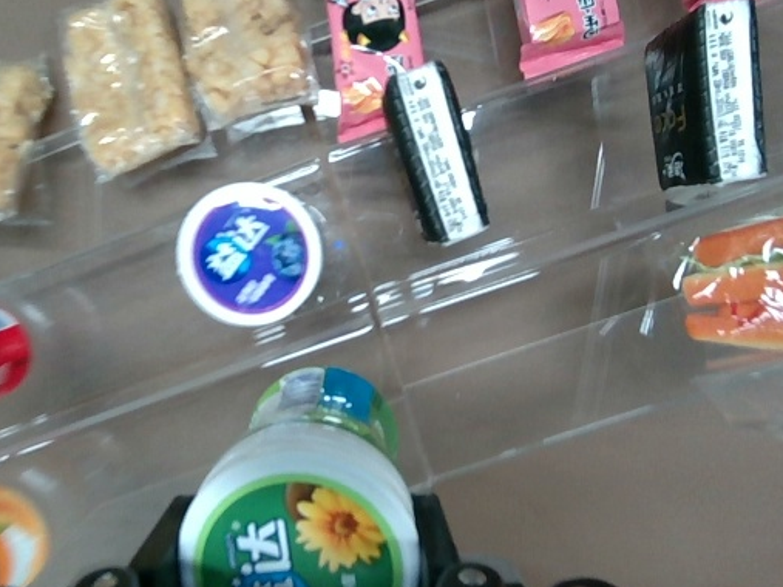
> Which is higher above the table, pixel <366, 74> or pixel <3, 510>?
Pixel <3, 510> is higher.
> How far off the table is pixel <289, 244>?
It's 17.0 cm up.
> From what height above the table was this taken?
The camera is at 39.8 cm.
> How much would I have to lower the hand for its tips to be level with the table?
I'd estimate 25.0 cm.
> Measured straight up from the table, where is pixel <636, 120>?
Its height is 0.0 cm.
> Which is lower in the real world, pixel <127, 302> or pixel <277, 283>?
Pixel <127, 302> is lower.
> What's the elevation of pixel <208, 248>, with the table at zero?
Its height is 17.0 cm.
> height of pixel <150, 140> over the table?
It's 5.0 cm up.
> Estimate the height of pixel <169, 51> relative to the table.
It's 3.7 cm up.
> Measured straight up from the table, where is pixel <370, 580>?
It's 27.7 cm up.
